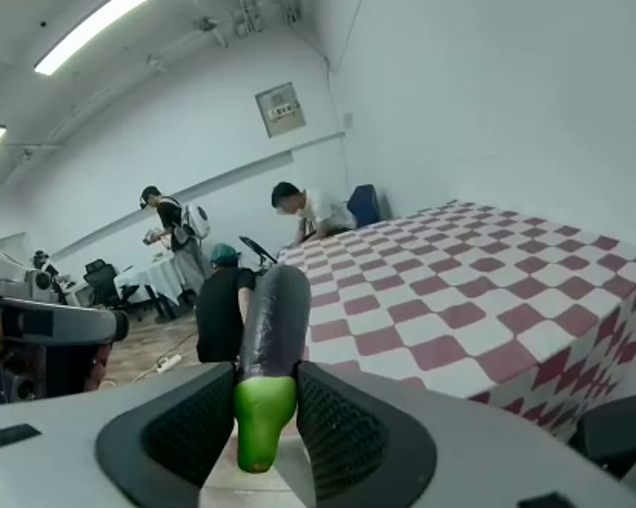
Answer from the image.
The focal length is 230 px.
How much is the distance from the surface at (335, 63) to the surface at (80, 300)? In centimeters, please. Roughly is fine. Write numbers in words. Answer: five hundred thirteen centimetres
From the camera, how far is the surface at (263, 34)? In centimeters, please. Roughly is fine. Write numbers in words. Answer: two hundred eleven centimetres
Please report the distance between the lens and the surface at (218, 86). In centimeters, please. Roughly is fine. Write numbers in words. Answer: two hundred twenty-five centimetres
farther from camera: the surface at (157, 254) than the surface at (335, 63)? Reply YES or NO. Answer: YES
Need the farther of the surface at (80, 300) and the surface at (168, 292) from the camera. Answer: the surface at (80, 300)
The surface at (125, 232) is how far from the camera? In centimeters, please. Roughly is fine. Write numbers in words. Answer: two hundred sixty-seven centimetres
What distance is there between the surface at (263, 34) and the surface at (157, 254)? In centimeters, please. Roughly is fine. Write numbers in words. Answer: three hundred twenty-five centimetres
